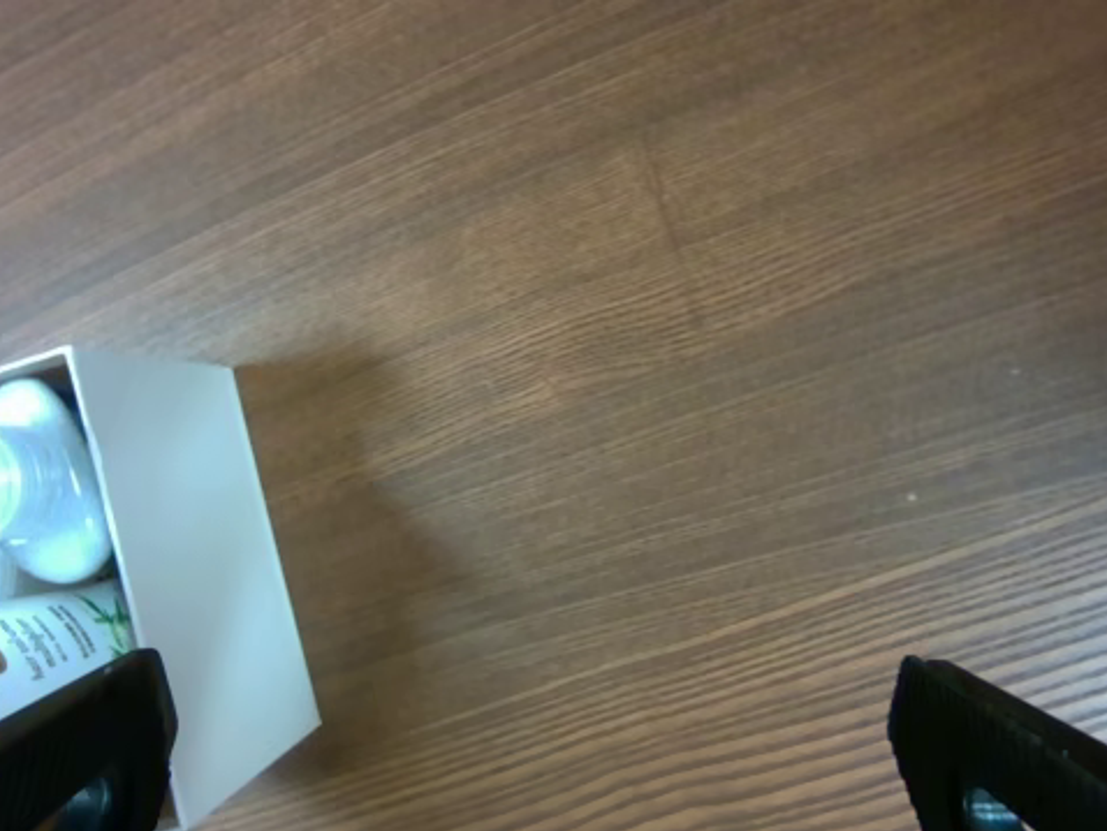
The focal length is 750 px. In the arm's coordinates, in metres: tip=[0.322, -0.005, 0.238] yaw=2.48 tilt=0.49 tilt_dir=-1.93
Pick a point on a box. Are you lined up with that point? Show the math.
Box: pixel (158, 406)
Going straight down, the gripper lands at: (639, 512)
Offset right in the image ≈ -0.199 m
Offset up in the image ≈ 0.045 m
Image right, in the arm's axes = (cos(yaw), sin(yaw)) = (cos(2.48), sin(2.48)) = (-0.789, 0.614)
Image up, in the arm's axes = (-sin(yaw), cos(yaw)) = (-0.614, -0.789)
Move = offset right * image right + offset up * image up = -0.199 * (-0.789, 0.614) + 0.045 * (-0.614, -0.789) = (0.129, -0.158) m
Target = tip + move = (0.322, -0.005) + (0.129, -0.158) = (0.451, -0.163) m
Length of the move = sqrt(0.129^2 + (-0.158)^2) = 0.204 m
Lined up (within 0.02 m)? 0.204 >= 0.02, so no
